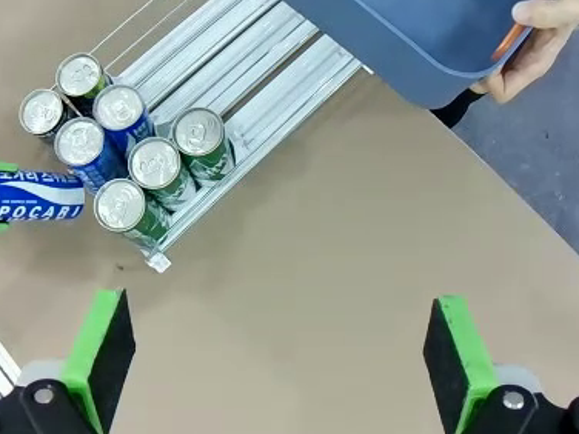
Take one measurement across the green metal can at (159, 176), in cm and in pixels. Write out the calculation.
Actual size ~ 4.5 cm
Endpoints: (147, 189), (179, 156)
Size in the image = sqrt((179 - 147)**2 + (189 - 156)**2) = 46 px
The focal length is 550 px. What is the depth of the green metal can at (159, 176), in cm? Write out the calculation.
Distance = focal length * actual size / size in the image = 550 * 4.5 / 46 = 53.8 cm
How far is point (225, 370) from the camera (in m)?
0.602
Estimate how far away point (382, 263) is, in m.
0.633
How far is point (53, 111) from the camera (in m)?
0.562
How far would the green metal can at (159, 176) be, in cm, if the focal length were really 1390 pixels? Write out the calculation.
Distance = focal length * actual size / size in the image = 1390 * 4.5 / 46 = 136.0 cm
